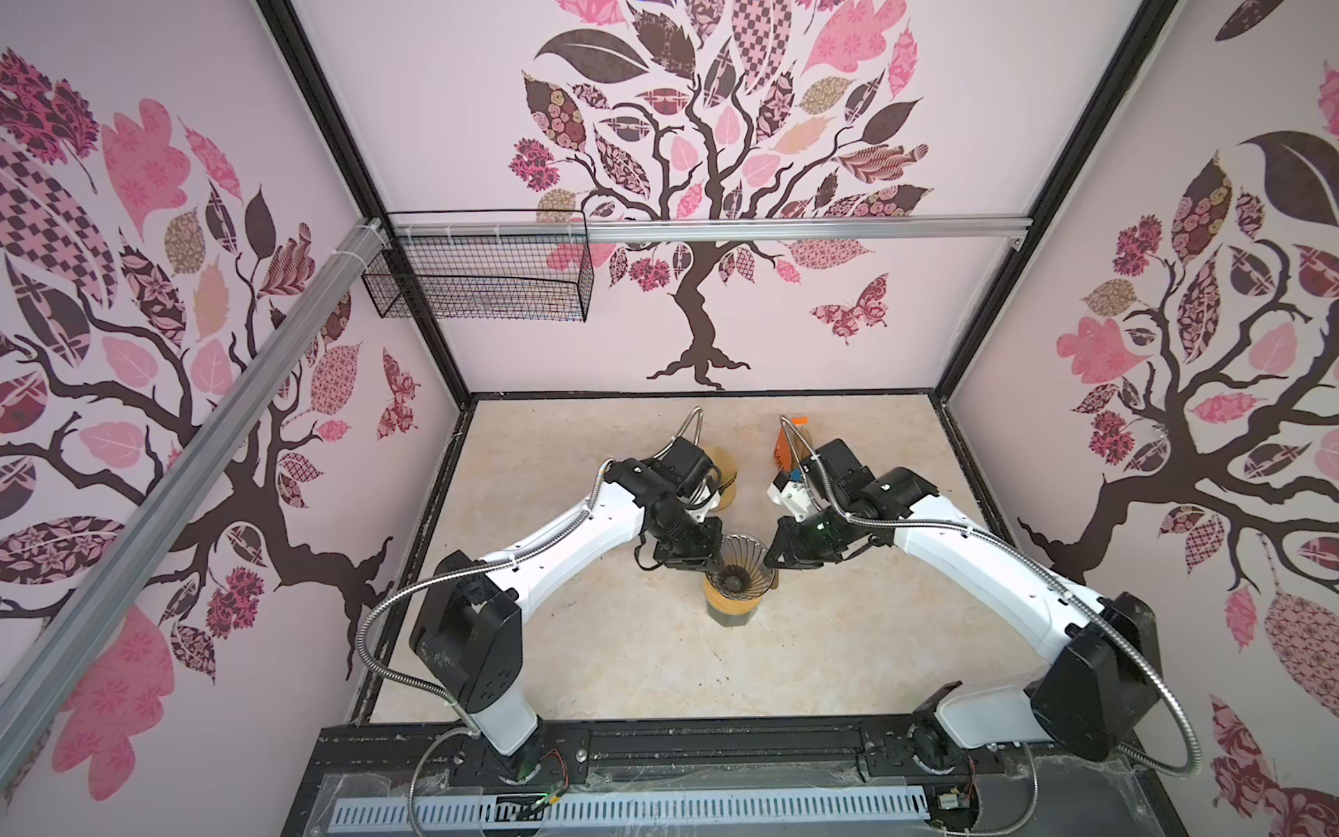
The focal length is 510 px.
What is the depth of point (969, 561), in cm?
49.6
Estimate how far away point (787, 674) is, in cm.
83.0
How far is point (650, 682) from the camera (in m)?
0.823
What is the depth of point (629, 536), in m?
0.578
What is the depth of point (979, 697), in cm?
58.4
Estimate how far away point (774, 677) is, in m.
0.828
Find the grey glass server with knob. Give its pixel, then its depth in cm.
(729, 619), 85.9 cm
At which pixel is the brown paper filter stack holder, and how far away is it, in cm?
(789, 452), 101.3 cm
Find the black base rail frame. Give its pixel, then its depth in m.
(874, 760), 0.746 m
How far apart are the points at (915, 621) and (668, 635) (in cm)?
43.6
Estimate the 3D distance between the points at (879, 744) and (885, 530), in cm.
40.1
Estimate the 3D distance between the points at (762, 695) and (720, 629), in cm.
12.1
